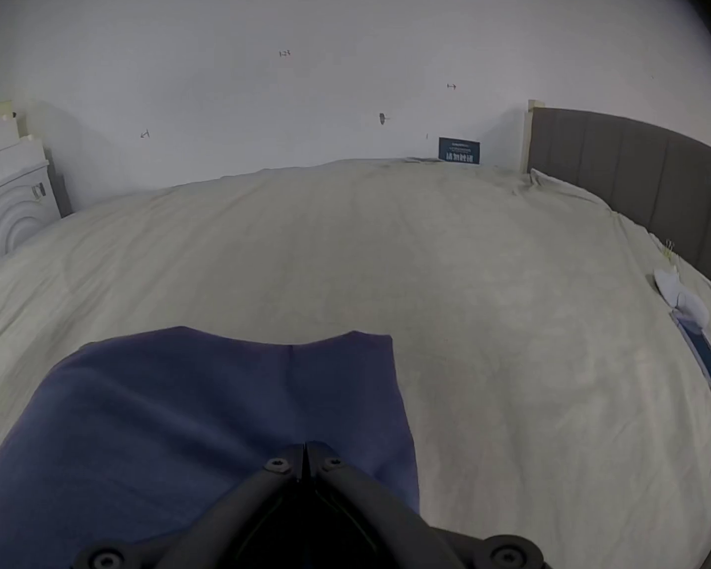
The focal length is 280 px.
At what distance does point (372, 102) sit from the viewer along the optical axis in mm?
937

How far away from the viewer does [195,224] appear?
407 mm

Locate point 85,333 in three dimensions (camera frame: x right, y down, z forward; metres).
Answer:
(-0.256, 0.038, 0.181)

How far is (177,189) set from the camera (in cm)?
80.2

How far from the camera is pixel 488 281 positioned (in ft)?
0.869

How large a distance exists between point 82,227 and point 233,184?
1.553ft

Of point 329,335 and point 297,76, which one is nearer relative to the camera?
point 329,335

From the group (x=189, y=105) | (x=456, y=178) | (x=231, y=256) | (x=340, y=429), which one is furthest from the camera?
(x=189, y=105)

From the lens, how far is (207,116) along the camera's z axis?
0.901m

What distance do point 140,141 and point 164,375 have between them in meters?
1.333

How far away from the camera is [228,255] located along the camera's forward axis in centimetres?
30.2

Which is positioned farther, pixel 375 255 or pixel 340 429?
pixel 375 255

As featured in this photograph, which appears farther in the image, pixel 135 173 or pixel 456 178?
pixel 135 173

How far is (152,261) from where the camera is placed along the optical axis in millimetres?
298

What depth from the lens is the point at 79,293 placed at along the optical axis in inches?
9.42

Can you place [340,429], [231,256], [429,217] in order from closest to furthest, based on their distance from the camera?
[340,429] < [231,256] < [429,217]

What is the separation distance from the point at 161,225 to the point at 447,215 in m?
0.484

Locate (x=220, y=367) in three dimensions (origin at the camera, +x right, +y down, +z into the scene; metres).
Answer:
(-0.067, 0.041, 0.125)

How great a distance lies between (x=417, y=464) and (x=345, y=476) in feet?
0.220

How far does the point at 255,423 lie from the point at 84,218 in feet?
3.526

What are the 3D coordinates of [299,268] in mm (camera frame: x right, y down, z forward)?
(-56, -17, 277)

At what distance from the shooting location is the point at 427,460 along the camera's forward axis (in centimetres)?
12.1

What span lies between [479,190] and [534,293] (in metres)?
0.408
